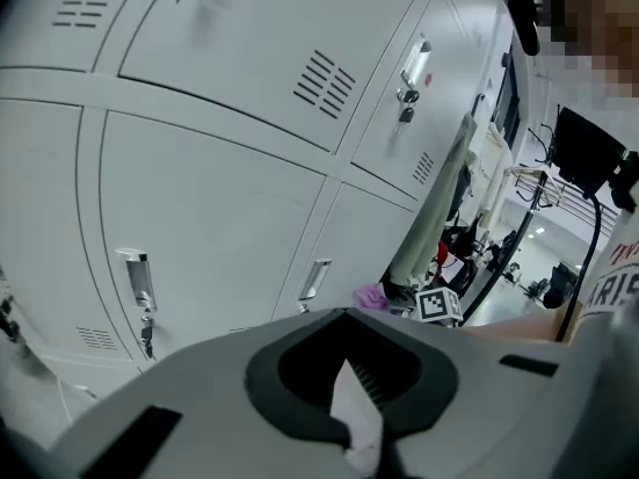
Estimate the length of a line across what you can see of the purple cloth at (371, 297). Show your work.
Real size ≈ 8.0 cm
Endpoints: (354, 300), (386, 296)
Size in pixels = √((386 − 354)² + (300 − 296)²) = 32 px
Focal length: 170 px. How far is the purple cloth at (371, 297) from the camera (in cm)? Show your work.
Depth = focal length × real size ÷ size in pixels = 170 × 8.0 ÷ 32 = 42.5 cm
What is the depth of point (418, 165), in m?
0.36
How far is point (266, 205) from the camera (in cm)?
21.0
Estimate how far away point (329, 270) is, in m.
0.35
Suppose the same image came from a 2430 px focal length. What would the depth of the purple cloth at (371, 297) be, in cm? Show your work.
Depth = focal length × real size ÷ size in pixels = 2430 × 8.0 ÷ 32 = 607.5 cm
